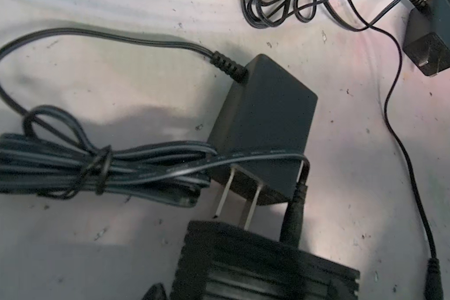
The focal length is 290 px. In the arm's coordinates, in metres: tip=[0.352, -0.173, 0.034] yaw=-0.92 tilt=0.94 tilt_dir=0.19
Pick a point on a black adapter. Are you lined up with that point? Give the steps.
Black adapter: at (432, 34)
Going straight down, the gripper lands at: (241, 296)
Offset right in the image ≈ 0.161 m
Offset up in the image ≈ 0.147 m
Image right, in the arm's axes = (cos(yaw), sin(yaw)) = (cos(-0.92), sin(-0.92)) = (0.606, -0.796)
Image up, in the arm's axes = (-sin(yaw), cos(yaw)) = (0.796, 0.606)
Move = offset right × image right + offset up × image up = 0.161 × (0.606, -0.796) + 0.147 × (0.796, 0.606) = (0.215, -0.039) m
Goal = tip + move = (0.352, -0.173) + (0.215, -0.039) = (0.567, -0.212) m
Distance to move = √(0.215² + (-0.039)²) = 0.219 m
Lined up (within 0.02 m)? 0.219 ≥ 0.02, so no
